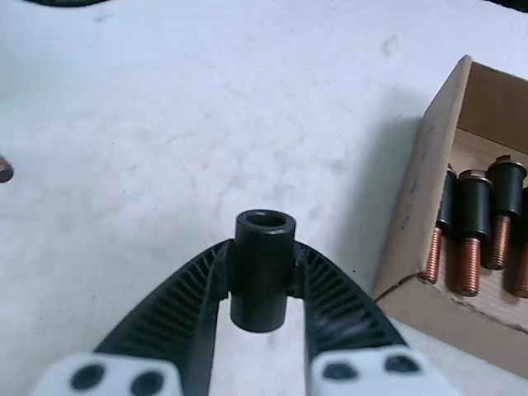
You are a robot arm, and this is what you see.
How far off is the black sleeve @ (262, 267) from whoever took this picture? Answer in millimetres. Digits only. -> 120
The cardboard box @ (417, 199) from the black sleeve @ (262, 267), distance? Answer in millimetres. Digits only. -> 102
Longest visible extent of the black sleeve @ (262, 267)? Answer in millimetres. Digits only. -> 42
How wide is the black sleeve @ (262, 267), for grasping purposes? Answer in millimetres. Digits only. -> 19
